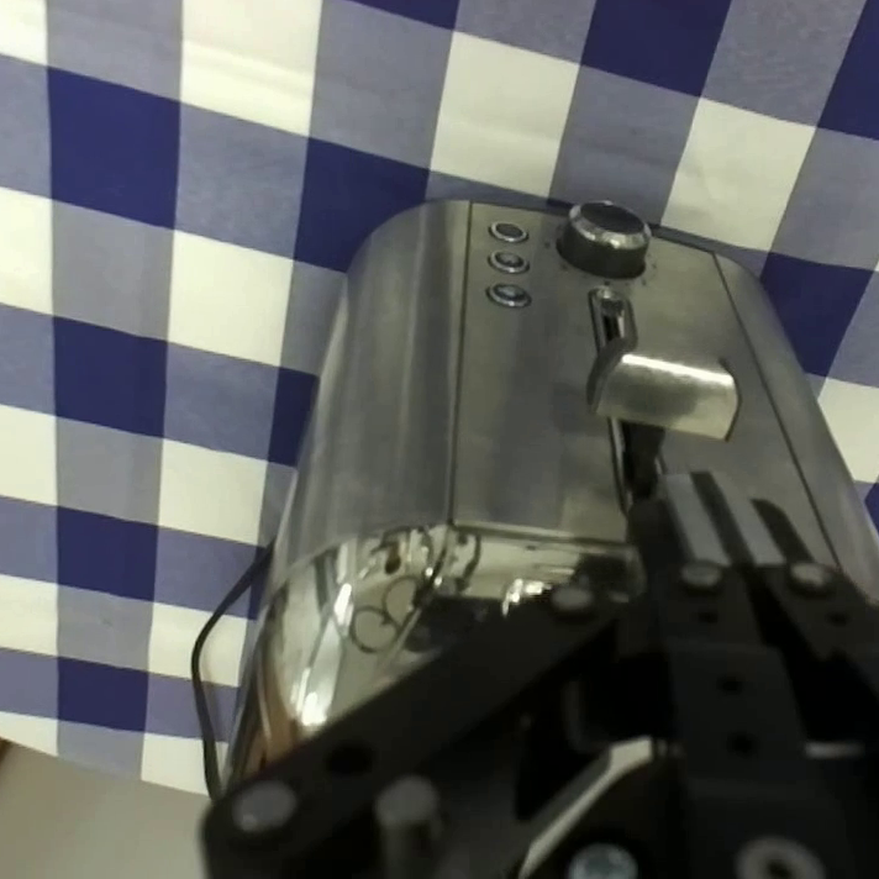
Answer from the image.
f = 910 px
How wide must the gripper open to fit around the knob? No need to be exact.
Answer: Something like 3 cm.
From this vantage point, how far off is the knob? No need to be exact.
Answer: Around 27 cm.
